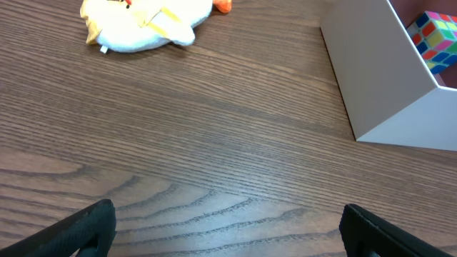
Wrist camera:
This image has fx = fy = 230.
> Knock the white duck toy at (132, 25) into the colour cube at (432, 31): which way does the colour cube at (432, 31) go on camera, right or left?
Right.
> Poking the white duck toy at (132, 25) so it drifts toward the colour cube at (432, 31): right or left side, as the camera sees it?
Left.
